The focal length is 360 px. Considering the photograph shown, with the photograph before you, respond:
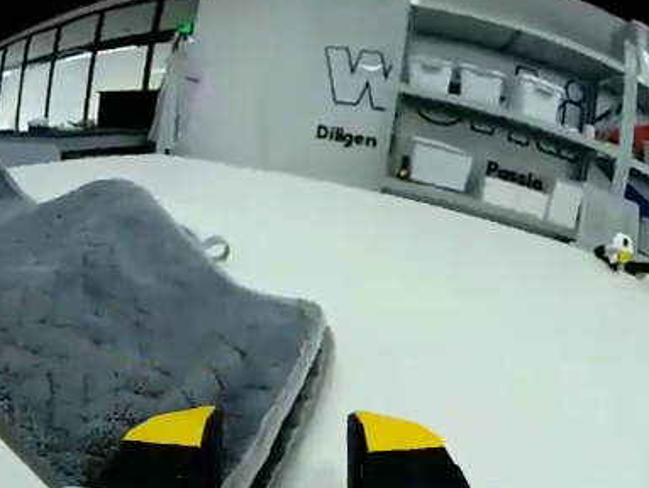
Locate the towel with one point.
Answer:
(105, 319)

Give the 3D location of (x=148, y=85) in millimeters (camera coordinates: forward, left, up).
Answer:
(3437, 1943, 1830)

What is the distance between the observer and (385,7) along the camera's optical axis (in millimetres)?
2292

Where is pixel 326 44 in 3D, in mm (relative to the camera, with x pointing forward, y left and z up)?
(2453, -54, 1520)

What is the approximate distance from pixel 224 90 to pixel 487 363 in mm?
2830

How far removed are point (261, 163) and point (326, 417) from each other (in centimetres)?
272.1

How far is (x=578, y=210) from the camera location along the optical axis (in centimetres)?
191.3

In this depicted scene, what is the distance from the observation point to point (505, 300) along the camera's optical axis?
1.143 feet

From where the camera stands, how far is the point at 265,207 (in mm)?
560

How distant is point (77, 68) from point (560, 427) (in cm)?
547.0

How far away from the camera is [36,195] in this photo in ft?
1.34

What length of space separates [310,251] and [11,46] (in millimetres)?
7095

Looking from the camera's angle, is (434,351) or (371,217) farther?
(371,217)

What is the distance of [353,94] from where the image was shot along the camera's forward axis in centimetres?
251.6

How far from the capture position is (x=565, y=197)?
1.92 meters

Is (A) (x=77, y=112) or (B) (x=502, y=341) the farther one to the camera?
(A) (x=77, y=112)

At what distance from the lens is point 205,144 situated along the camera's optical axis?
270.0 cm

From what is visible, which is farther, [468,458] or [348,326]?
[348,326]
